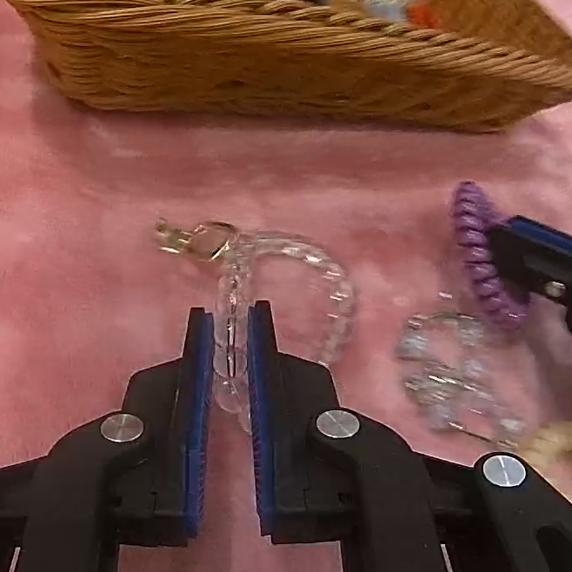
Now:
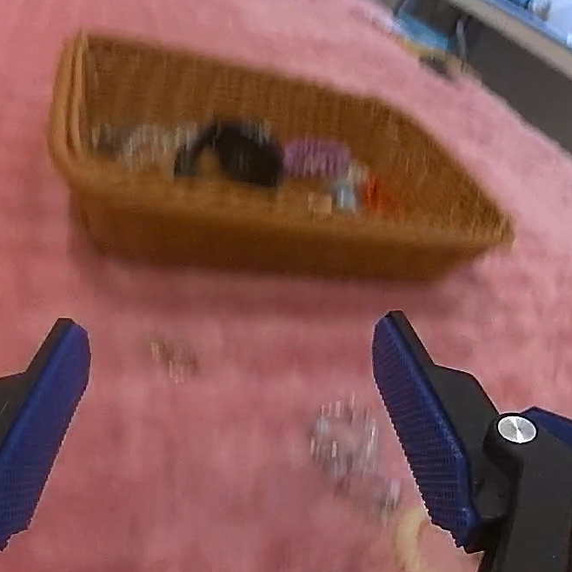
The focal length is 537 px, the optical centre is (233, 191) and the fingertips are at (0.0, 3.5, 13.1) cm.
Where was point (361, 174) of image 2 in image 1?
out of view
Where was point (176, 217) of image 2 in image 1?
[181, 36]
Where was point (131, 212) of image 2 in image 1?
[115, 33]
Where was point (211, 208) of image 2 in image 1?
[230, 19]
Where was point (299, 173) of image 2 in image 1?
out of view
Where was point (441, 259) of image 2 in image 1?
[524, 99]
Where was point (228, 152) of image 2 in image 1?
out of view
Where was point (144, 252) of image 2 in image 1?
[139, 103]
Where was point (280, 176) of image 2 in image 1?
out of view
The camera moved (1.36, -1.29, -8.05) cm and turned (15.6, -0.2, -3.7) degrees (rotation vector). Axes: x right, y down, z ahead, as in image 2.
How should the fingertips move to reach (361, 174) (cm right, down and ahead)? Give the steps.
Same point in image 1: out of view, so can't triangulate
Estimated depth ~ 37.1 cm
Right of the camera ~ 9.0 cm
Down from the camera ~ -1.2 cm
From the fingertips = (right, down, depth) - fingertips = (9.0, -1.2, 37.1) - (0.0, 3.5, 13.1) = (9.0, -4.7, 24.0) cm
If I closed now, would that point be between the fingertips? no
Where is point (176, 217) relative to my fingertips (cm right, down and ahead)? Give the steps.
Same point in image 1: (181, 36)
Lens distortion: too large to triangulate
Estimated depth ~ 23.7 cm
Right of the camera = (x - centre x) * depth / focal length = (176 - 233) * 23.7 / 537 = -2.5 cm
Down from the camera = (y - centre y) * depth / focal length = (217 - 191) * 23.7 / 537 = 1.1 cm
From the fingertips = (right, down, depth) - fingertips = (-2.5, 1.1, 23.7) - (0.0, 3.5, 13.1) = (-2.5, -2.4, 10.6) cm
If I closed now, would that point be between the fingertips? no
